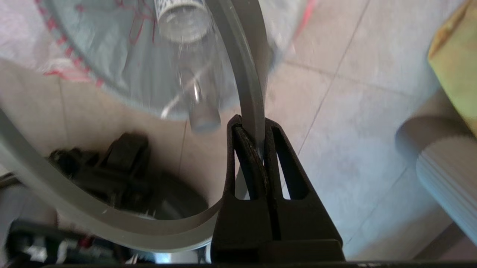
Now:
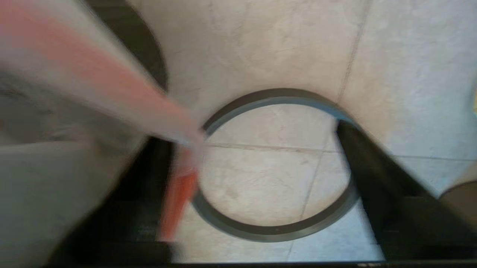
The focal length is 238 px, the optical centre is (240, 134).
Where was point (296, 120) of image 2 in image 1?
[323, 49]
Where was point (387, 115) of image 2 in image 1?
[377, 56]
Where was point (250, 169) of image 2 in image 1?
[288, 80]
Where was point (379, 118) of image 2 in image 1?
[372, 57]
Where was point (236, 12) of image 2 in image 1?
out of view
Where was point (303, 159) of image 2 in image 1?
[322, 79]
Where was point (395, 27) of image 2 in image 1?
[389, 0]
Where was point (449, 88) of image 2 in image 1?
[415, 43]
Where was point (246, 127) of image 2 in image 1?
[293, 49]
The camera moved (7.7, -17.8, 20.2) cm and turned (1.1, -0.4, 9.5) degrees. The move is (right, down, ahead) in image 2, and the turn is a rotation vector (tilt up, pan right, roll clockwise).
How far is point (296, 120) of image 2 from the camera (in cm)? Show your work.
Same point in image 1: (323, 49)
Lens distortion: small
Corrected for the turn = (323, 49) rotated by (-1.1, 0.4, -9.5) degrees = (310, 41)
Disparity in y = 41 - 120 = -79 px
Pixels from centre = 41 - 134 = -93 px
Depth = (focal length · move down - pixels from centre · move ahead) / disparity = (238 · (-17.8) - (-93) · 20.2) / (-79) = (-4236.4 - (-1878.6)) / (-79) = -2357.8 / (-79) = 29.8 cm
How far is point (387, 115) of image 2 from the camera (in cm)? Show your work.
Same point in image 1: (377, 56)
Lens distortion: small
Corrected for the turn = (377, 56) rotated by (-1.1, 0.4, -9.5) degrees = (364, 39)
Disparity in y = 39 - 115 = -76 px
Pixels from centre = 39 - 134 = -95 px
Depth = (focal length · move down - pixels from centre · move ahead) / disparity = (238 · (-17.8) - (-95) · 20.2) / (-76) = (-4236.4 - (-1919)) / (-76) = -2317.4 / (-76) = 30.5 cm
